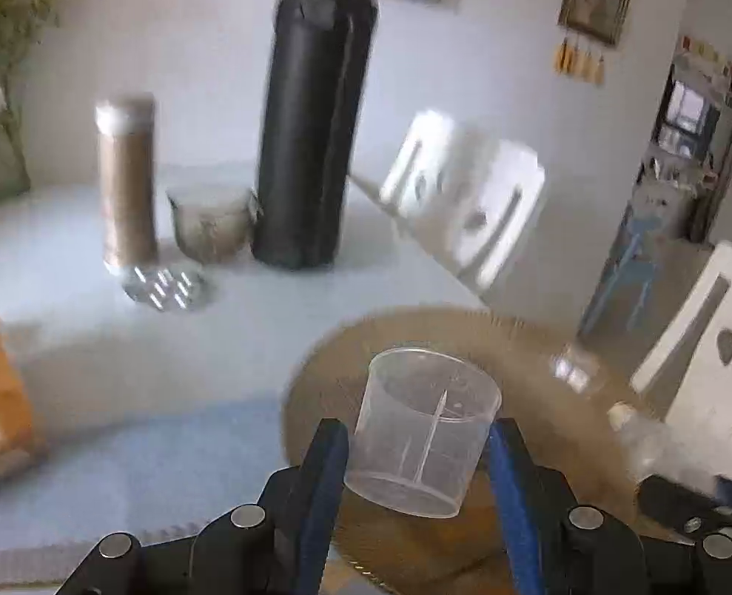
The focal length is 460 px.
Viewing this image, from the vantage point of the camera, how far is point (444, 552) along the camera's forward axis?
0.249 metres

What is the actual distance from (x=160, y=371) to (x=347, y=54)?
1.124 ft

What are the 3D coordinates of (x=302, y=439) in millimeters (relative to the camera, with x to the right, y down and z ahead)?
(-37, 79, 244)

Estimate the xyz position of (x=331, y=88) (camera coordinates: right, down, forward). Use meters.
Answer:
(-0.038, -0.210, 0.424)

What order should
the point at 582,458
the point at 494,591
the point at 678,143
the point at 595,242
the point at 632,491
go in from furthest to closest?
1. the point at 678,143
2. the point at 595,242
3. the point at 582,458
4. the point at 632,491
5. the point at 494,591

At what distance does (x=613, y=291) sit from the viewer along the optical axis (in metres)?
1.787

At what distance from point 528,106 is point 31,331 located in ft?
3.852

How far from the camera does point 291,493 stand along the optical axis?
87mm

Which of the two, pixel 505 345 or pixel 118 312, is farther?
pixel 118 312

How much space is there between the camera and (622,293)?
1.899 meters

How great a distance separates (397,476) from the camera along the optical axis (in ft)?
0.408

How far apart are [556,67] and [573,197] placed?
0.440 metres

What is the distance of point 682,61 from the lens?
111.67 inches

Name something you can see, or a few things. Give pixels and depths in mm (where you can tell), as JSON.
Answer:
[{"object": "small glass bowl", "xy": [212, 220]}, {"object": "brown ribbed glass bowl", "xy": [538, 368]}, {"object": "tall black flask", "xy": [312, 116], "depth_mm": 441}, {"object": "steel tumbler", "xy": [127, 183], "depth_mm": 439}, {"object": "clear plastic measuring cup", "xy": [427, 431]}]

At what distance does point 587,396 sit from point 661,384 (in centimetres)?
40.6

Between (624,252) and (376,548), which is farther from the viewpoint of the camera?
(624,252)

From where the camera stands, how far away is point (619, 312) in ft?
6.491

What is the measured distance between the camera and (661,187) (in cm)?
333.7
